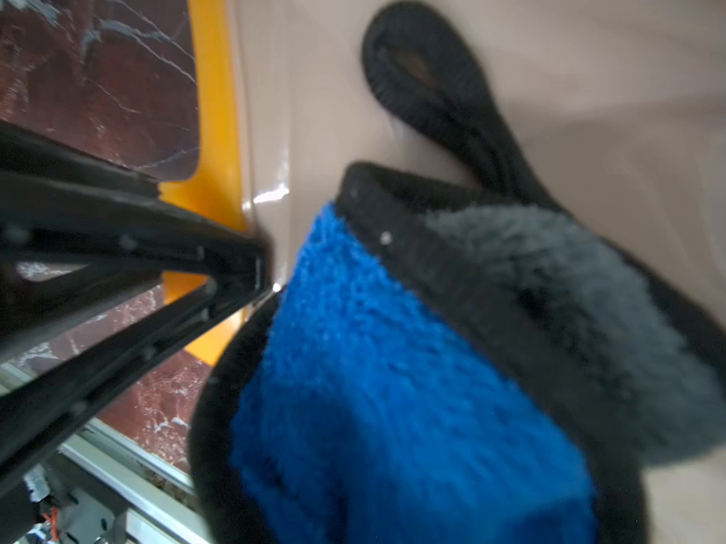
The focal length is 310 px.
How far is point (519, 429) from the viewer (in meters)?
0.058

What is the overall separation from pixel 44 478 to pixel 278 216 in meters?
0.305

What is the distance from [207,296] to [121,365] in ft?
0.074

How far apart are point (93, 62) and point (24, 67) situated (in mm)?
59

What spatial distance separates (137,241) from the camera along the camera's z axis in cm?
6.0

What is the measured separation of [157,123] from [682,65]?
0.628ft

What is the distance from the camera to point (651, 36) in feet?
0.236

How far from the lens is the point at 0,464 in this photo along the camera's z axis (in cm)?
5.3

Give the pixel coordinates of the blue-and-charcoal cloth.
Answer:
[382, 377]

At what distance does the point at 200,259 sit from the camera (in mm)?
71

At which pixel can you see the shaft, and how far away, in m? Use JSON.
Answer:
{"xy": [571, 94], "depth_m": 0.073}

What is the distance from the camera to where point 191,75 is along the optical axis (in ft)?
0.446

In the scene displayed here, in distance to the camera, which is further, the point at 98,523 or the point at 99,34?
the point at 98,523

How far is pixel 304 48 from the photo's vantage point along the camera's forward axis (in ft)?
0.311

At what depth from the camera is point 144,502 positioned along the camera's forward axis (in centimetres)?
21.2

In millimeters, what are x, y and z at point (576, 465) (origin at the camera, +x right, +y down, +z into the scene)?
(38, 32, 58)

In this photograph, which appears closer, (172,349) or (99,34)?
(172,349)

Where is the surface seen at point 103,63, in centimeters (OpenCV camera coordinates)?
(-13.7, -10.2, 14.8)

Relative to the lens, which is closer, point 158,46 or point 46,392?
point 46,392
